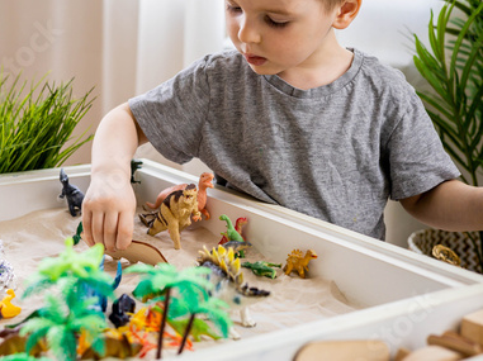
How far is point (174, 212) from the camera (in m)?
0.840
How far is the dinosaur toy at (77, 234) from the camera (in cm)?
85.3
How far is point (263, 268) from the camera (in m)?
0.729
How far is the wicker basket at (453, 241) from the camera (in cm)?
154.4
